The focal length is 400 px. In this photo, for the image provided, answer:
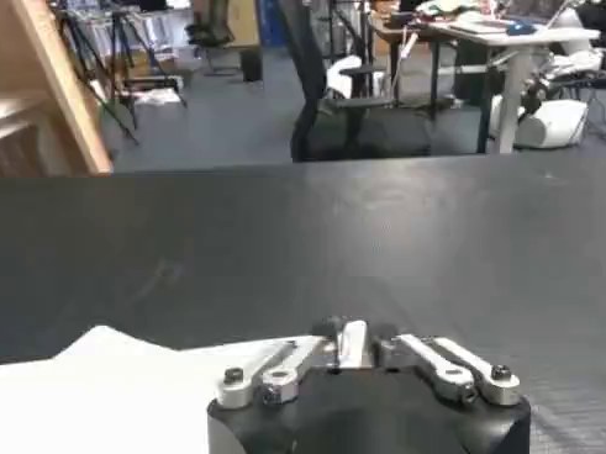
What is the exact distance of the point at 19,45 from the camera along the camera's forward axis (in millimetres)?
1215

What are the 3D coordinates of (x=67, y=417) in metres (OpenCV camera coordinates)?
(-0.123, 0.100, 0.218)

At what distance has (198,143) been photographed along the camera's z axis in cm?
330.4

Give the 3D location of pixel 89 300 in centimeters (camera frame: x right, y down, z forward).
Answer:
(-15.7, 5.4, 30.8)

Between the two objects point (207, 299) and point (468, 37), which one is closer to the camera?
point (207, 299)

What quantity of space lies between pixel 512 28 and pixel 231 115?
9.449ft

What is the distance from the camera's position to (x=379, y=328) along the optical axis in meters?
0.25

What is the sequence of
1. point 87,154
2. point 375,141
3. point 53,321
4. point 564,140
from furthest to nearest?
point 564,140 > point 375,141 > point 87,154 > point 53,321

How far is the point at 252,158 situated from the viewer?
9.562ft

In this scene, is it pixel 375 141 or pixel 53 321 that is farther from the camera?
pixel 375 141

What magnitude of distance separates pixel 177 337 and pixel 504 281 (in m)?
0.23

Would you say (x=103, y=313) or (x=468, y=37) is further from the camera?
(x=468, y=37)

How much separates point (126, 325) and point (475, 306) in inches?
9.28

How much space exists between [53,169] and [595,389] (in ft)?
4.28

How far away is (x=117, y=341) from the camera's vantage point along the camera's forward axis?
26.7 cm

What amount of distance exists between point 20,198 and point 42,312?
0.25 metres

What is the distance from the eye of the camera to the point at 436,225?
0.35 meters

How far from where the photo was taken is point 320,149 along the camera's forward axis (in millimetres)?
1510

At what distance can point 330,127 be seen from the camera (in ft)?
4.85

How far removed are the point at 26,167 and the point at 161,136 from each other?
2.47 metres

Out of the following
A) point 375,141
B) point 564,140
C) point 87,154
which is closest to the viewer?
point 87,154

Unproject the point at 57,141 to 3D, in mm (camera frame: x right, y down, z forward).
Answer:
(-670, -235, 1153)

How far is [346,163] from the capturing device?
0.48m
